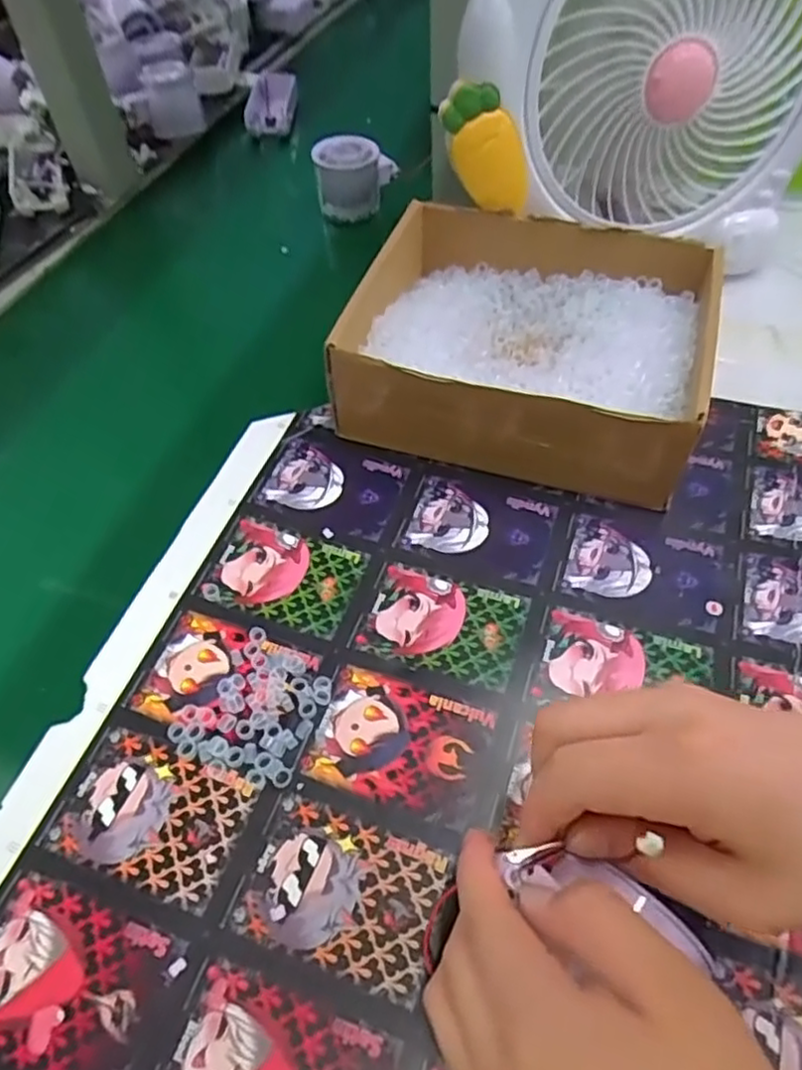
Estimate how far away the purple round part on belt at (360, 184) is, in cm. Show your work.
Opposite edges: (314, 170), (399, 170)
True size ≈ 7.6 cm
Apparent size = 399 - 314 = 85 px
Focal length ≈ 670 px
Depth = focal length * true size / apparent size = 670 * 7.6 / 85 = 59.9 cm
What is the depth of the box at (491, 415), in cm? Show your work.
Opposite edges: (336, 321), (709, 405)
True size ≈ 24.6 cm
Apparent size = sqrt((709 - 336)^2 + (405 - 321)^2) = 382 px
Depth = focal length * true size / apparent size = 670 * 24.6 / 382 = 43.1 cm
